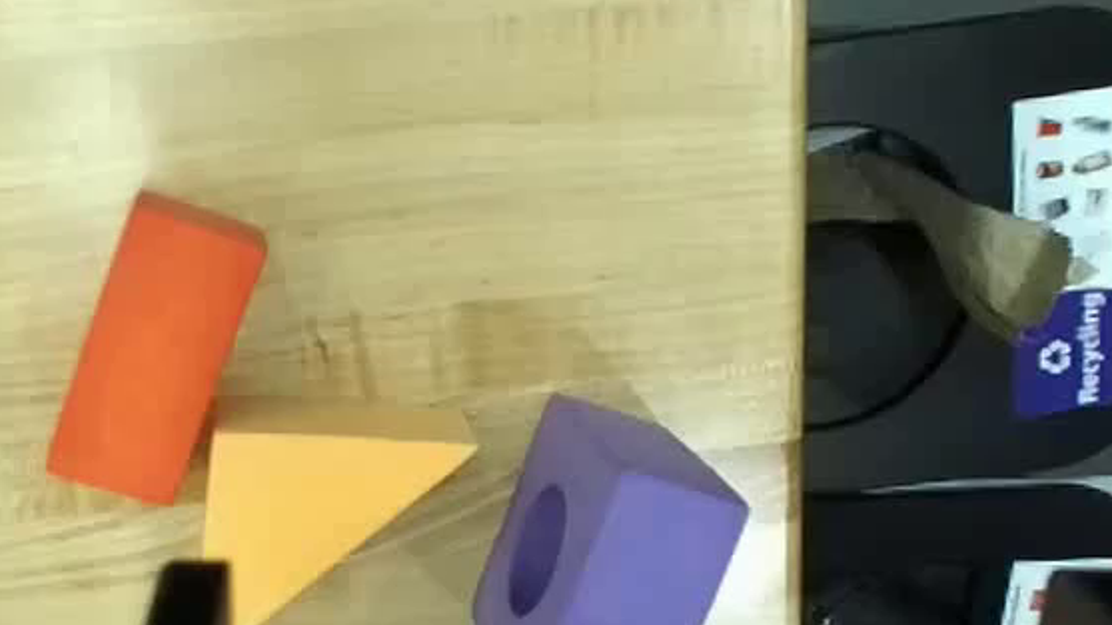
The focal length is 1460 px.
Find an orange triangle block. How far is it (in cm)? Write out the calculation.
Pixel: (316, 472)
Opposite edges: (248, 400), (363, 544)
Size in the image = √((363 − 248)² + (544 − 400)²) = 184 px
Physical size ≈ 5.3 cm
Distance from the camera = focal length × physical size ÷ size in the image = 1460 × 5.3 ÷ 184 = 42.1 cm
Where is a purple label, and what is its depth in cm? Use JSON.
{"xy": [1071, 356], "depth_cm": 95.3}
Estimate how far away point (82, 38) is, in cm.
40.0
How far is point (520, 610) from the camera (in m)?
0.417
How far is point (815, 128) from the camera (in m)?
0.908
